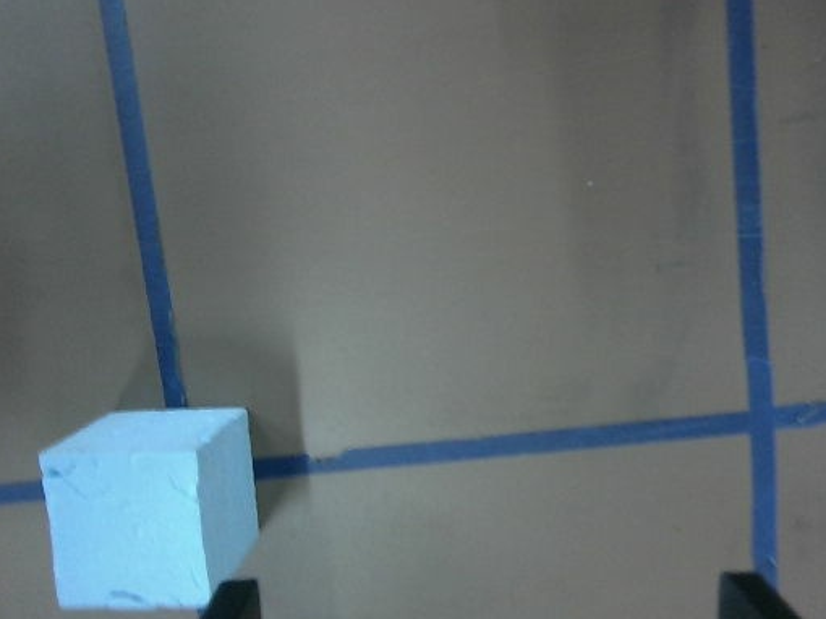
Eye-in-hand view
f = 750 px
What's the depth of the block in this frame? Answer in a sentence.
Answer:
The depth of the block is 26.7 centimetres.
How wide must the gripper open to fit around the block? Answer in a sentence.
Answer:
The real-world width of the block is close to 8.0 centimetres.
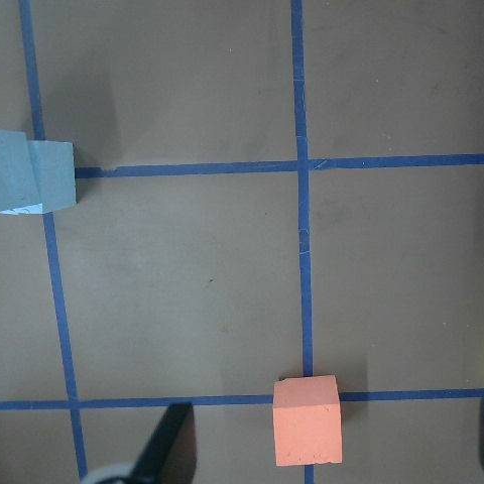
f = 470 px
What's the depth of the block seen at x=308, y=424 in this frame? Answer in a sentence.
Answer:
The depth of the block seen at x=308, y=424 is 42.6 centimetres.
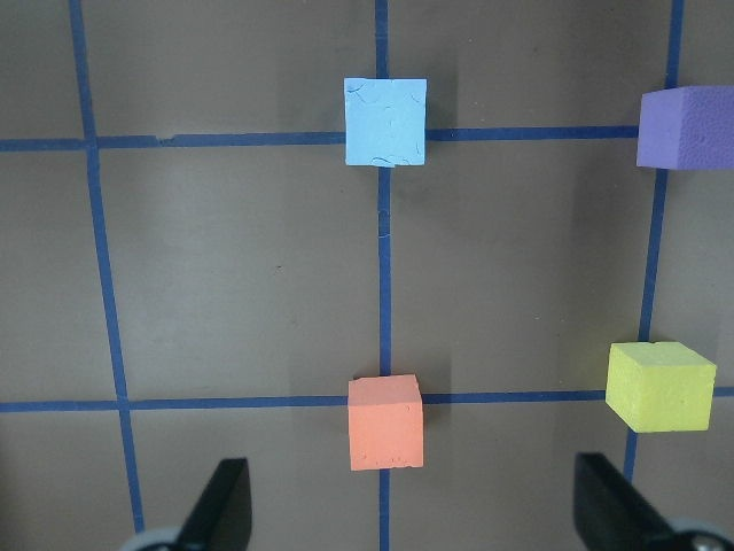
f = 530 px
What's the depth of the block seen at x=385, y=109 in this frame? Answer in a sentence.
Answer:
The depth of the block seen at x=385, y=109 is 38.4 centimetres.
